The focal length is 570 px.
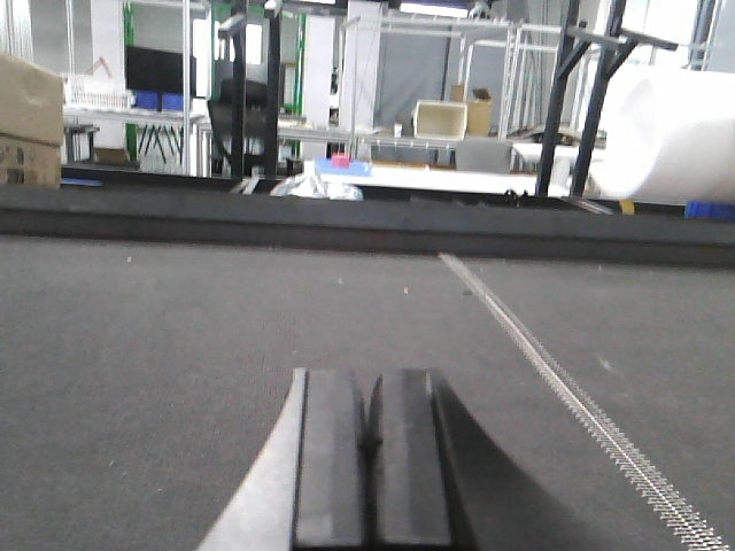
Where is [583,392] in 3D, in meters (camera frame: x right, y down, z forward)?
(0.204, 0.128, 0.538)

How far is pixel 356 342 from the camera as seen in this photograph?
1.995 feet

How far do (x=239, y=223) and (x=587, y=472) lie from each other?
0.656m

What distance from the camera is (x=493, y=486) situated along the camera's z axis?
0.081 meters

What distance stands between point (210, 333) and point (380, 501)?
1.789 ft

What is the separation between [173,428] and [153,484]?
0.212 feet

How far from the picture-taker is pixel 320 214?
93.2 centimetres

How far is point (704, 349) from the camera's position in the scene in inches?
25.92

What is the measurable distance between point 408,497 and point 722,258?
3.753 feet

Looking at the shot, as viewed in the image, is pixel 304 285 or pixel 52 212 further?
pixel 52 212

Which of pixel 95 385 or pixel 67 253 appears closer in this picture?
pixel 95 385

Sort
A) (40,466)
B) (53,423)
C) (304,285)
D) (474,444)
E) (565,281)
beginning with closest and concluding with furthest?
(474,444) < (40,466) < (53,423) < (304,285) < (565,281)

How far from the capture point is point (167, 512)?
343 mm

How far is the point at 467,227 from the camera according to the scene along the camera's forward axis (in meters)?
0.961

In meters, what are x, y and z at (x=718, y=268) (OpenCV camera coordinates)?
(0.627, 0.021, 1.025)

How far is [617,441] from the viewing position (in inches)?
18.13

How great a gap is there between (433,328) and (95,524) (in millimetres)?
411

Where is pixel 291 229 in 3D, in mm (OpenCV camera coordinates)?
(-125, -45, 933)

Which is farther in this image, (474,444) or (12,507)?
(12,507)

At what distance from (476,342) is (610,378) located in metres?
0.138

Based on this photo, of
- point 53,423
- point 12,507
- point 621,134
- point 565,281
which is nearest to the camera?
point 12,507

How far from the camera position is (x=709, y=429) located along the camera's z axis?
489mm

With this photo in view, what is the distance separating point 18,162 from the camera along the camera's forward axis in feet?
3.065
